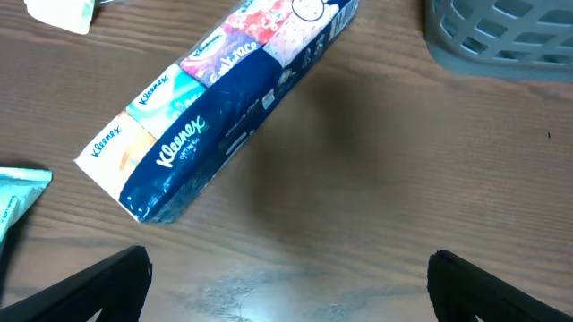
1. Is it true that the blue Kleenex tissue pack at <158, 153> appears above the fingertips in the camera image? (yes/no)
Yes.
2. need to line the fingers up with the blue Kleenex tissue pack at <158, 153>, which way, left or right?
left
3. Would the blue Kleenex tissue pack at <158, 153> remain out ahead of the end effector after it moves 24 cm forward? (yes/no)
No.
